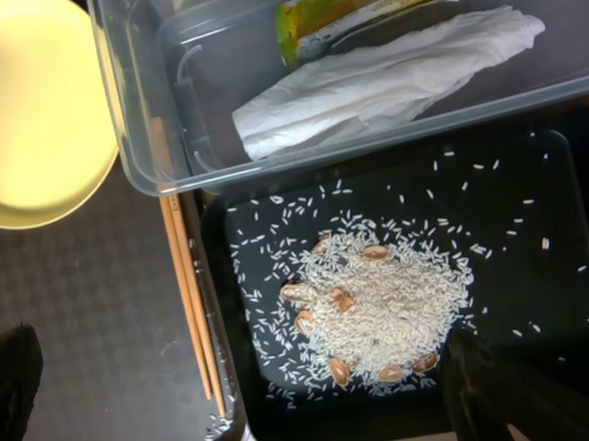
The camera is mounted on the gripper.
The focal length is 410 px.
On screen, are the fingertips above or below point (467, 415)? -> above
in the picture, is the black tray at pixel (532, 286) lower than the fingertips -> no
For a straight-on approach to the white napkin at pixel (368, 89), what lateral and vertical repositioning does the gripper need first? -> 86 millimetres right and 36 millimetres up
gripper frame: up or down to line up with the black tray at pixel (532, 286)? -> down
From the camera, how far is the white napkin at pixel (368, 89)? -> 266 millimetres
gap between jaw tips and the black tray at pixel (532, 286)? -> 283 millimetres
